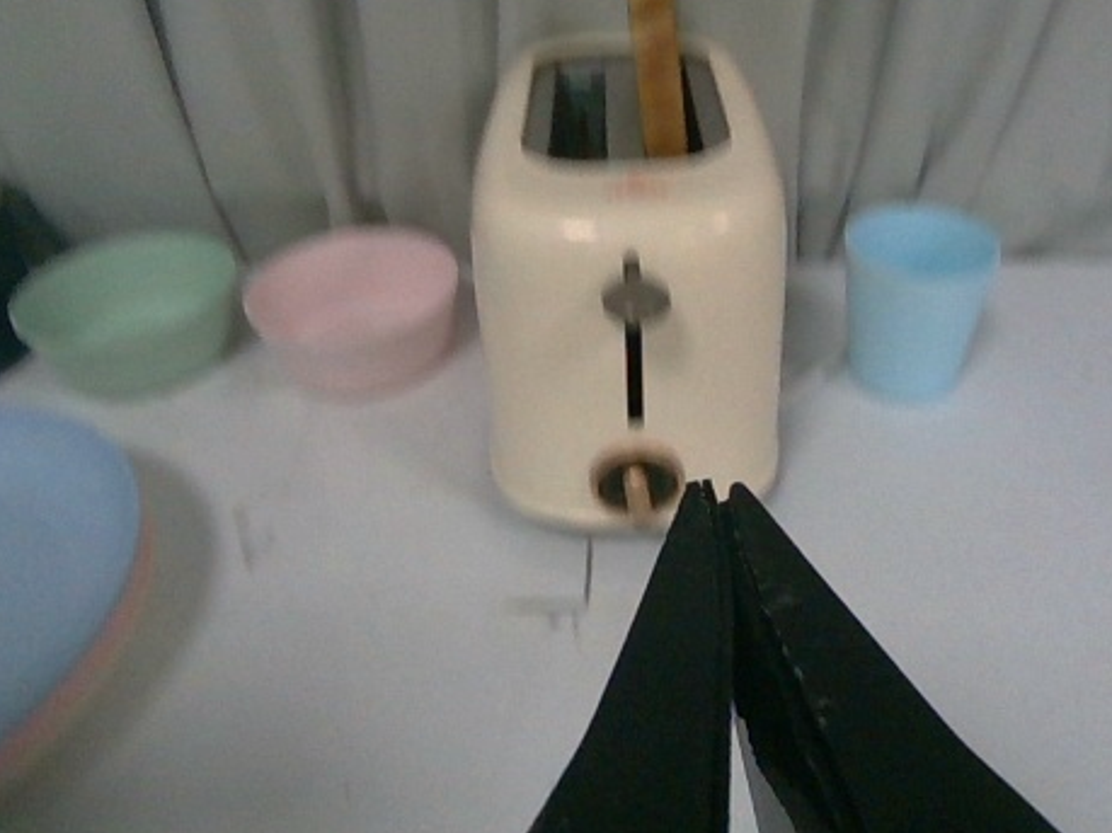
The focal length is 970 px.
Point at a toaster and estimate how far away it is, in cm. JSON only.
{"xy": [628, 267], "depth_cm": 35.7}
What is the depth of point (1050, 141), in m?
0.570
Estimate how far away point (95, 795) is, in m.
0.338
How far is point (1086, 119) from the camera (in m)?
0.560
